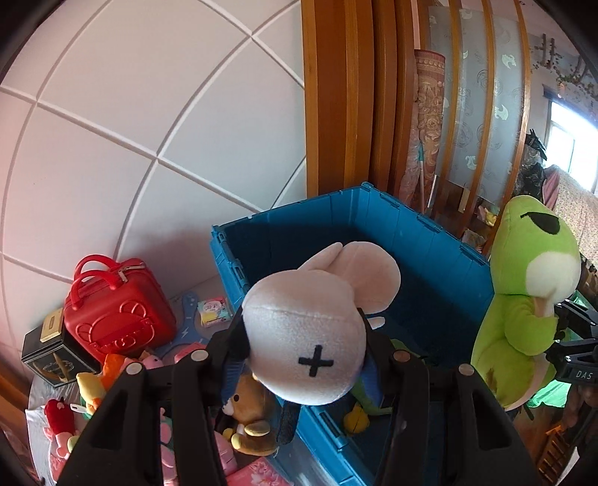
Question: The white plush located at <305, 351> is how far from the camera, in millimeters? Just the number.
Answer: 81

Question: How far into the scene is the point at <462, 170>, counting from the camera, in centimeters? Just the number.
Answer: 104.6

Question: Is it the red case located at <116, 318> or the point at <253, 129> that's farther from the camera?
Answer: point at <253, 129>

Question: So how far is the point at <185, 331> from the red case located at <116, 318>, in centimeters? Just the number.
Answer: 21.5

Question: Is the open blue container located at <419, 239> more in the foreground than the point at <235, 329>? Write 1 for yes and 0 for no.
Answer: 0

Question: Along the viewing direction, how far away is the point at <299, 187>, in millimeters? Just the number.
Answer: 806

